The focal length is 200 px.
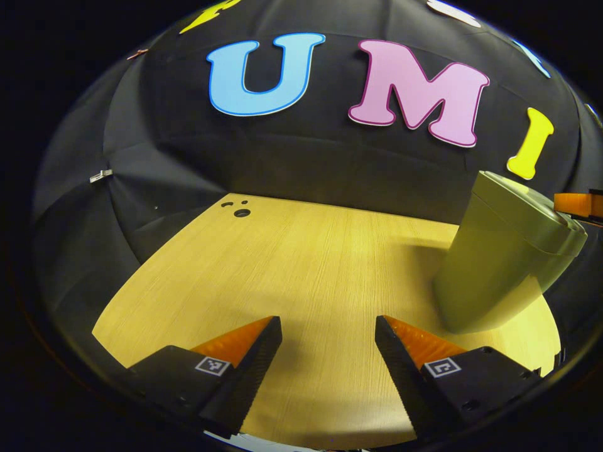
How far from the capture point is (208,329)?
0.914ft

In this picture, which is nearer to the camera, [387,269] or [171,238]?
[387,269]

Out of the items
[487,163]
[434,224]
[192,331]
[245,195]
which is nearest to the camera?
[192,331]

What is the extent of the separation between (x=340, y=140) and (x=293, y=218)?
29.5 centimetres

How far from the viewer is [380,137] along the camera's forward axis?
0.446 metres

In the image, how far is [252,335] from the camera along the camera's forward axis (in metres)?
0.117

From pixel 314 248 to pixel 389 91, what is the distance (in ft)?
1.624

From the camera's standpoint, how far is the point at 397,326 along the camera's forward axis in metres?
0.117

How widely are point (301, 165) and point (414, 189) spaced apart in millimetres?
347

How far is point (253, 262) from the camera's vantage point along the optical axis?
1.456 ft

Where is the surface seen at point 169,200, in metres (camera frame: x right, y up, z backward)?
(-0.520, 0.114, -0.657)

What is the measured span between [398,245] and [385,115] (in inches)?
15.72

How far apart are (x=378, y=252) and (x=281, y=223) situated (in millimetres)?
289

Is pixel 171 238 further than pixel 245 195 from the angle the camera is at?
No

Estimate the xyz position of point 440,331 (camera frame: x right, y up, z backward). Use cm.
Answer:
(25.2, -22.7, -25.9)

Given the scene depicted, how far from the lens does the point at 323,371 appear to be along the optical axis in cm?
22.4

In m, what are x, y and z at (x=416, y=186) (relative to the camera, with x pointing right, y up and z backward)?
(0.337, 0.139, -0.514)

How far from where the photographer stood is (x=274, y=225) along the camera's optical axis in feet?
1.912

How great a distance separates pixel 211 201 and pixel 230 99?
44.9cm

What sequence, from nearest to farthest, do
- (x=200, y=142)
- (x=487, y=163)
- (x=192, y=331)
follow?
(x=192, y=331) < (x=487, y=163) < (x=200, y=142)

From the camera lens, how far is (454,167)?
0.420 metres

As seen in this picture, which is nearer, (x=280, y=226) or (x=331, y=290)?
(x=331, y=290)

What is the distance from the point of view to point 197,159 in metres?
0.599
